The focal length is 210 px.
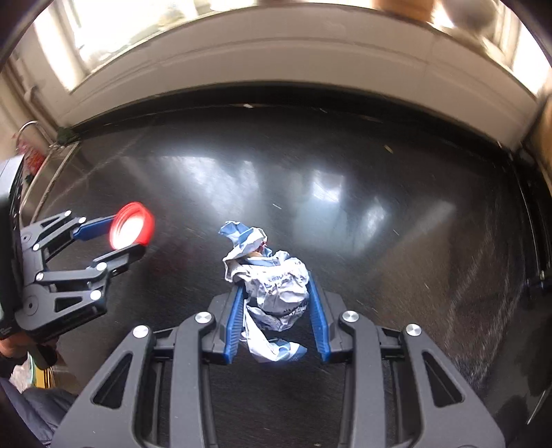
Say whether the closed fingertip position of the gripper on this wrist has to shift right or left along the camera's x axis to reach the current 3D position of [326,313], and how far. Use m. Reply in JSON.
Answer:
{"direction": "right", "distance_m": 0.019}

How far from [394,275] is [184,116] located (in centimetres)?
40.6

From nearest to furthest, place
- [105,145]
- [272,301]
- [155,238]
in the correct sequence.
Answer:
[272,301]
[155,238]
[105,145]

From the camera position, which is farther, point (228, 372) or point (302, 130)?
point (302, 130)

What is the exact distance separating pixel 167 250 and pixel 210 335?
16.6cm

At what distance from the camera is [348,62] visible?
0.692 feet

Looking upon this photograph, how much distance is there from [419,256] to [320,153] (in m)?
0.16

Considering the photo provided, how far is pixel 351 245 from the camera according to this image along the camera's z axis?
0.19 m

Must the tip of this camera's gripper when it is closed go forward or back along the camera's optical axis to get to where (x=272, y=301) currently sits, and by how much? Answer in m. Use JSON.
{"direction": "back", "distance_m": 0.027}

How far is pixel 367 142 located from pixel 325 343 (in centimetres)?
25.5

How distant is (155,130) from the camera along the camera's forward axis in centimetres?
32.4

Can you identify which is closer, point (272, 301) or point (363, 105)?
point (272, 301)

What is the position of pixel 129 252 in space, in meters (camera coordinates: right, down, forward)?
(-0.132, 0.023, 0.155)

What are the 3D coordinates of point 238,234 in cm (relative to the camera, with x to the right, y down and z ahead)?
(-2.1, 0.4, 11.5)

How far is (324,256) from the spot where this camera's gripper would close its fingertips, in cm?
7.2

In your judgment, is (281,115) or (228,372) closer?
(228,372)

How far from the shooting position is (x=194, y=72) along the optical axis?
0.28 metres

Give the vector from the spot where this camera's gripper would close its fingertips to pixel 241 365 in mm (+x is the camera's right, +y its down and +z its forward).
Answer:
(-32, 82, 23)

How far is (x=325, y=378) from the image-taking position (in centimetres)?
14.0

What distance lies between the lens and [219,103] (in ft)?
1.05

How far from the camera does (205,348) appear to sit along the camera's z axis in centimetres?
6.5

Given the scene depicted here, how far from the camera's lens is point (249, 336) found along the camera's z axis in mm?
98

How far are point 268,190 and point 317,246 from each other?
81 millimetres

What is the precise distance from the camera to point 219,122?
11.74 inches

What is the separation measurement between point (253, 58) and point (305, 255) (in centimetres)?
28.7

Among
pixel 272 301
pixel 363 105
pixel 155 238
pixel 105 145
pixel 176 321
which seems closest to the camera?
pixel 272 301

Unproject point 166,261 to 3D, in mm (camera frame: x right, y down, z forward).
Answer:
(-119, 37, 202)
